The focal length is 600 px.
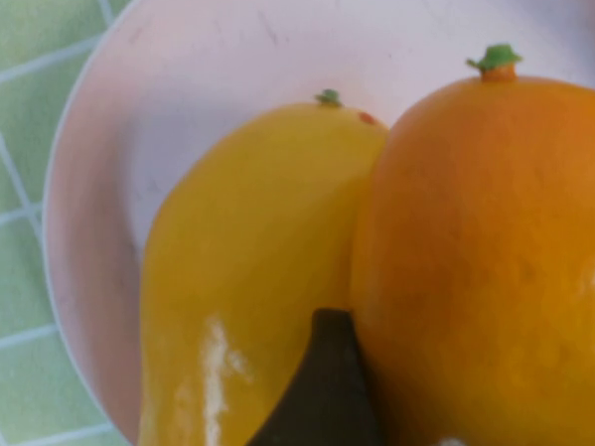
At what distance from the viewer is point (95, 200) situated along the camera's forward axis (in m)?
0.18

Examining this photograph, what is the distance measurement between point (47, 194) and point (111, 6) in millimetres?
57

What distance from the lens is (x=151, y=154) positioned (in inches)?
7.09

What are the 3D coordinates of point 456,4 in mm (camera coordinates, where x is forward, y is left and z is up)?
(159, -41, 57)

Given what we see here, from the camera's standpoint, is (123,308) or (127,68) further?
(123,308)

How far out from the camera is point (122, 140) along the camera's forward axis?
0.18 meters

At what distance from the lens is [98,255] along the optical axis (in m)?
0.18

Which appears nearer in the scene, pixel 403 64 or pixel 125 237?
pixel 403 64

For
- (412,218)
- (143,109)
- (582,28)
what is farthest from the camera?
(143,109)

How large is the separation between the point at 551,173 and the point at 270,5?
4.19 inches

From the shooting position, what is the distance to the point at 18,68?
0.598ft

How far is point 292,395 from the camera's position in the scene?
0.255ft

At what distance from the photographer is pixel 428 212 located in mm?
85

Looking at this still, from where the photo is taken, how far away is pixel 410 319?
0.277 feet

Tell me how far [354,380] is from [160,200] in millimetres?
117

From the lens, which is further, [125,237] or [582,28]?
[125,237]

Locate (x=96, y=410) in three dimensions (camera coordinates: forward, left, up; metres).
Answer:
(0.209, 0.070, -0.066)

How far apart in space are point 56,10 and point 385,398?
0.15 metres

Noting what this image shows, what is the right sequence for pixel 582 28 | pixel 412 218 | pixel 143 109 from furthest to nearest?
pixel 143 109 → pixel 582 28 → pixel 412 218

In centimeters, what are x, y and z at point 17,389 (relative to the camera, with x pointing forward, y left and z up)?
(21.1, 9.8, -5.9)

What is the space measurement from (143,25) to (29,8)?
4.4 cm

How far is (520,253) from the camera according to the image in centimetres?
7.8
